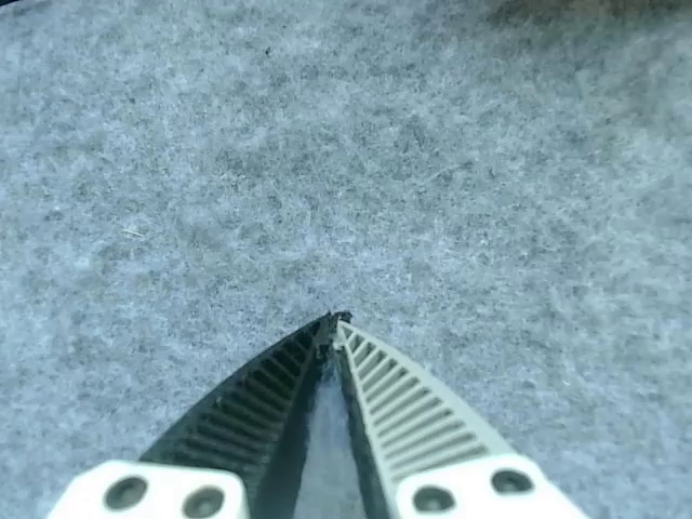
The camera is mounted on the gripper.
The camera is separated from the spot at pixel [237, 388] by 3.9 inches.
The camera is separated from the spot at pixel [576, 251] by 4.9 inches.
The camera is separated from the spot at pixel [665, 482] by 4.8 inches.
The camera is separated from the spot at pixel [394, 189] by 5.2 inches.
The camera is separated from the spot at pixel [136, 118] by 5.6 inches.
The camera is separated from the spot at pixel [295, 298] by 5.3 inches.
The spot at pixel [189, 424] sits 3.5 inches from the camera.
